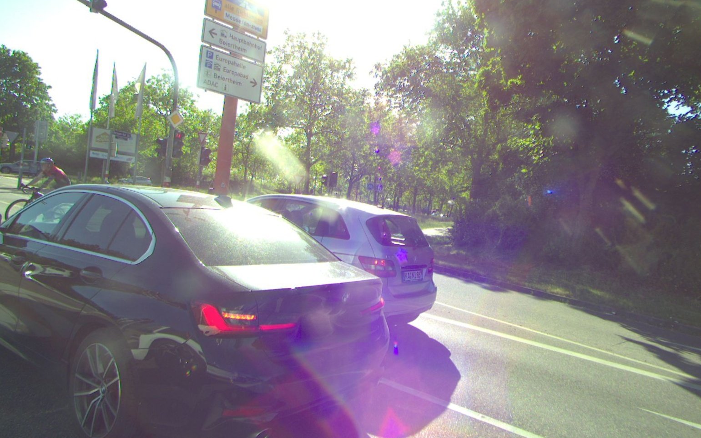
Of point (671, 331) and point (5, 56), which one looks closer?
point (671, 331)

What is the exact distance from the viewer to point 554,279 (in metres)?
12.3

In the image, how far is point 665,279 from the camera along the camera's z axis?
1111cm

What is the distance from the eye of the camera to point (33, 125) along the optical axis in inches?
2208

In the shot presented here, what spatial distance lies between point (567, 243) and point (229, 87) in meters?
11.3

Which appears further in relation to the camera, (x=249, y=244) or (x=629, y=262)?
(x=629, y=262)

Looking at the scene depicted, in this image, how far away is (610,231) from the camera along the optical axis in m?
14.5

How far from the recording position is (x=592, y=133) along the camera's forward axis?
37.0ft

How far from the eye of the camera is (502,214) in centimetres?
1643

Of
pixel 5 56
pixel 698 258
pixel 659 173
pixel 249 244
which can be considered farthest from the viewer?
pixel 5 56

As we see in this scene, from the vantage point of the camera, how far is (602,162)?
11.6m

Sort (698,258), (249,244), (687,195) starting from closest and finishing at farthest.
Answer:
1. (249,244)
2. (698,258)
3. (687,195)

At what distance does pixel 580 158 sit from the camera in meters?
12.8

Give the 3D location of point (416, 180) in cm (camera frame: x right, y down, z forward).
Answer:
(448, -252, 3004)

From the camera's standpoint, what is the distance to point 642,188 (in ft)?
50.2

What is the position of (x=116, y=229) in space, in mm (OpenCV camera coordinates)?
(-1548, 66, 3093)

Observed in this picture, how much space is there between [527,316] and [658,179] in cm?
992

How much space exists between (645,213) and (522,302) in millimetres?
7069

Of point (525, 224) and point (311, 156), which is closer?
point (525, 224)

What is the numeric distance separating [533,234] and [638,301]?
5287 millimetres

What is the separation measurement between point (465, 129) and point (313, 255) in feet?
98.4

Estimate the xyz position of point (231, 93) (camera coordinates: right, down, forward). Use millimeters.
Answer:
(-3449, -3519, 13322)

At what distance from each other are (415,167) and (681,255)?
1962cm
